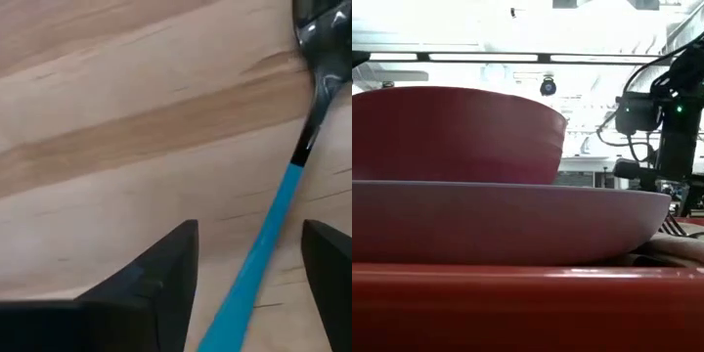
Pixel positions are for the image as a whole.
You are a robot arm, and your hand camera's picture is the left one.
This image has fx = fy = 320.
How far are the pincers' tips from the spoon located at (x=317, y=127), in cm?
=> 4.1 cm
